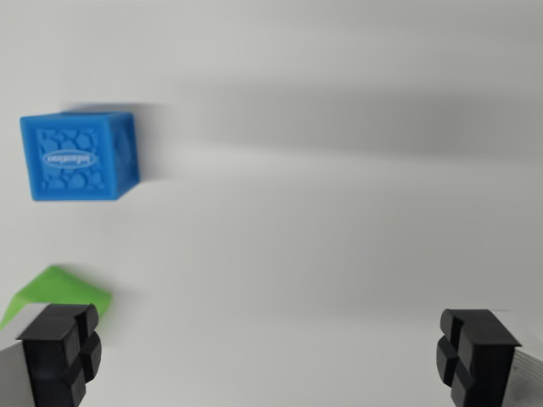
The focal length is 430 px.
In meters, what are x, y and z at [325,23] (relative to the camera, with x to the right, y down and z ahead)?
(0.033, -0.126, 0.298)

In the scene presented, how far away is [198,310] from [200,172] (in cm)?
11.4

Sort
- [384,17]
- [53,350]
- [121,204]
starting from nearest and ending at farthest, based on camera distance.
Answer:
[53,350]
[384,17]
[121,204]

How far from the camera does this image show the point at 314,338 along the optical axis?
1.176 feet

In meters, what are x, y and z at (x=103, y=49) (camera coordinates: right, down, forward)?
(-0.121, -0.108, 0.301)

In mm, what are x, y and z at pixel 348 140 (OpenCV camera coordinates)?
(52, -48, 319)

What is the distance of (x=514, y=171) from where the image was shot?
32.6 cm

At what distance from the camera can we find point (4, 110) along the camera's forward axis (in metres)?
0.310

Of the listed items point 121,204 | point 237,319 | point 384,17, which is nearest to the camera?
point 384,17

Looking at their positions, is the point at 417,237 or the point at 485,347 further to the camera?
the point at 417,237

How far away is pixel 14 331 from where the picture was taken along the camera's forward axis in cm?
9.2

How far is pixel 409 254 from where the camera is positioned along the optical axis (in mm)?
341

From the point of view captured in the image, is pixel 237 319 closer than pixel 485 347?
No

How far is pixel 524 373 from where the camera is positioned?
8.6 centimetres

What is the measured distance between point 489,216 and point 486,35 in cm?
13.3

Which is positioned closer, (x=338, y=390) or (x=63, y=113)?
(x=63, y=113)

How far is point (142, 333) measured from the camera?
0.355m

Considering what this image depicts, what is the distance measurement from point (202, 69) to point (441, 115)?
0.577 ft

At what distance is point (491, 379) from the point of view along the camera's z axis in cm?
9.1

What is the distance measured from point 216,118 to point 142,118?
53mm

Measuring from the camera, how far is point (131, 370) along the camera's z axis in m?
0.363

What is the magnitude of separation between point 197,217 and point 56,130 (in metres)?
0.113

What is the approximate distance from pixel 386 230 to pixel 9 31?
30.5 centimetres
